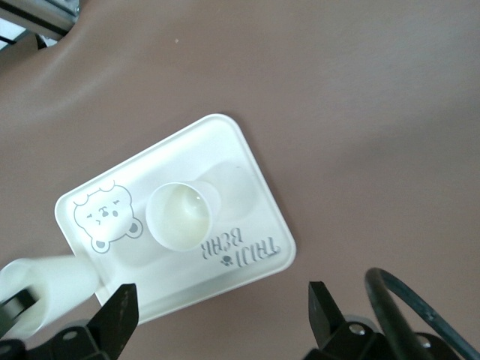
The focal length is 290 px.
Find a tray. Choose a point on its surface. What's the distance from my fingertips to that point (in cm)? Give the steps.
Where the fingertips would meet: at (222, 286), depth: about 16.4 cm
Tray: at (247, 187), depth: about 38.0 cm
Forward = object depth - fingertip depth = 38.0 - 16.4 = 21.6 cm
Right of the fingertips: about 1.9 cm
Down from the fingertips: about -5.1 cm
Distance = sqrt(forward^2 + right^2 + down^2) = sqrt(21.6^2 + 1.9^2 + (-5.1)^2) = 22.3 cm
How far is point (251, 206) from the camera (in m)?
0.383
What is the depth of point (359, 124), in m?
0.346
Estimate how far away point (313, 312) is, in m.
0.136
